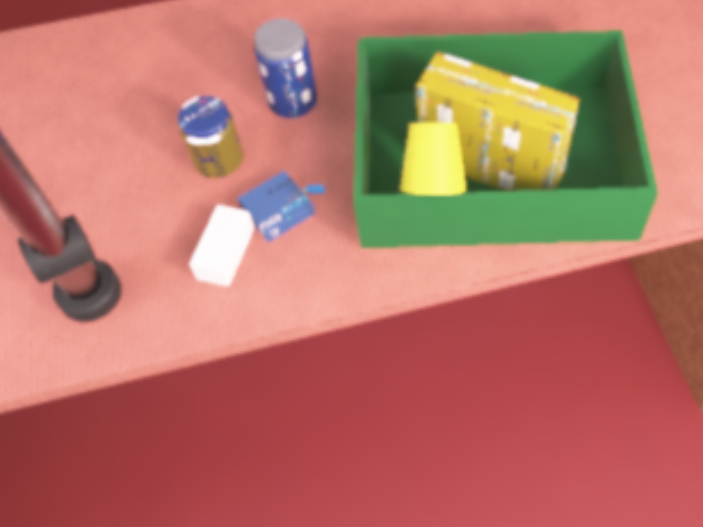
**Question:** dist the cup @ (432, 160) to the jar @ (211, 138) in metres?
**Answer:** About 0.33 metres.

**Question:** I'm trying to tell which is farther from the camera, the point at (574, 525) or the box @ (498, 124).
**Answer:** That would be the point at (574, 525).

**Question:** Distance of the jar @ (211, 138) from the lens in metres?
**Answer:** It's 1.21 metres away.

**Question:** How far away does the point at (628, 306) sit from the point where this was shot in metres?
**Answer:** About 2.11 metres from the camera.

